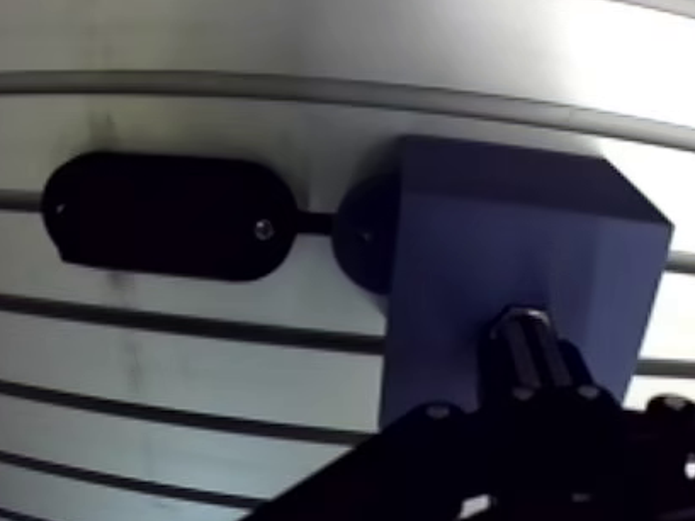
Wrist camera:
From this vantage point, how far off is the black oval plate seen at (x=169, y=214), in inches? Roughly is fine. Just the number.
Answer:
9
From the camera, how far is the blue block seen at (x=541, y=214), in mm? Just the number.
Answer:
162
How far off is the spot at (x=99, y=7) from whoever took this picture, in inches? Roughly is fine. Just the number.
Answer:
9
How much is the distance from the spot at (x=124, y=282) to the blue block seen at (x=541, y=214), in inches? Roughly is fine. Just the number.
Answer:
7
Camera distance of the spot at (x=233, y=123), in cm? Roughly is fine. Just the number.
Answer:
23
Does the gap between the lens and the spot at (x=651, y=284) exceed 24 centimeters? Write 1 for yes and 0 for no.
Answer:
0
